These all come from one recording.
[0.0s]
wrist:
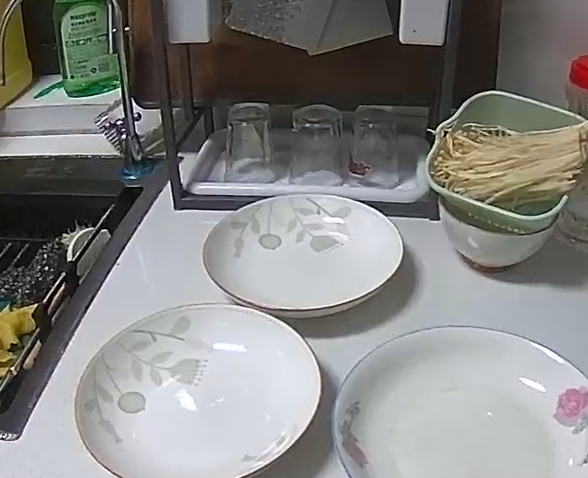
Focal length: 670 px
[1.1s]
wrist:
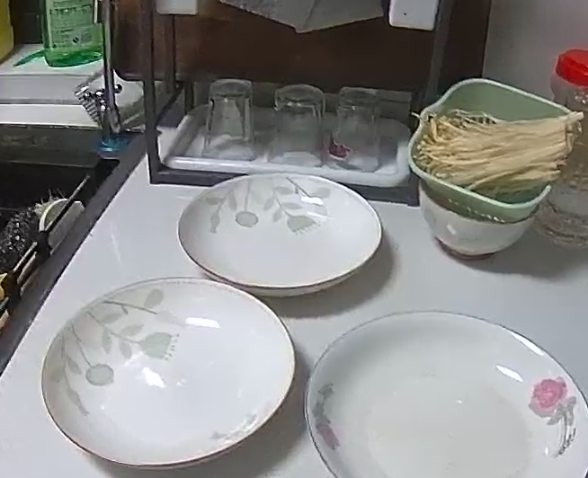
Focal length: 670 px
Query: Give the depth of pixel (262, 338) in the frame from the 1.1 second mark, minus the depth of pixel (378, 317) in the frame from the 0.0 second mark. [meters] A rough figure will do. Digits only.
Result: -0.08
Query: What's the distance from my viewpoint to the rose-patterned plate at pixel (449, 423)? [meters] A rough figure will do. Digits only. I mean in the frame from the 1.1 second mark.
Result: 0.46
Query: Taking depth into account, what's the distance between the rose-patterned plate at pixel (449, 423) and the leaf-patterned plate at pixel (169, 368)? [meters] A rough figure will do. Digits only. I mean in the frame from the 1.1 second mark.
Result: 0.21
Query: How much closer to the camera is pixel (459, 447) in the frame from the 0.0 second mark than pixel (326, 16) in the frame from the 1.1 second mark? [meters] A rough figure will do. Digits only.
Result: 0.17
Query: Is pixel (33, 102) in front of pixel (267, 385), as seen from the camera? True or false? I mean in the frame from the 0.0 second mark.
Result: False.
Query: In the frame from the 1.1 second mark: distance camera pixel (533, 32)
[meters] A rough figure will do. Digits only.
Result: 0.73
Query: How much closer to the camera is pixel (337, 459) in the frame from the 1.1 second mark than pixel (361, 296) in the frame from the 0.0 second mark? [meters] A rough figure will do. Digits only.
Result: 0.14
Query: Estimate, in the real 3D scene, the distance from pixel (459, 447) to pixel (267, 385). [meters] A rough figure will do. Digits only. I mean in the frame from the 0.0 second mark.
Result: 0.15
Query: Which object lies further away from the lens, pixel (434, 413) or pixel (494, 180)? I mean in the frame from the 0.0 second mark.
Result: pixel (494, 180)
